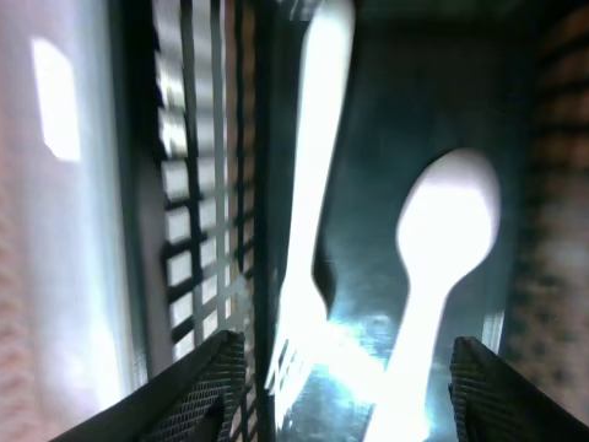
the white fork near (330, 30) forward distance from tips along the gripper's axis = 4 inches
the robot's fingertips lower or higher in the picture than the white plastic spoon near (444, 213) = Lower
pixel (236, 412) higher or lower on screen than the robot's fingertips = Lower
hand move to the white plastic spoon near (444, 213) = Right: 2 inches, then up: 0 inches, then forward: 3 inches
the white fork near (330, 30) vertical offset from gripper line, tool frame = Up: 3 inches
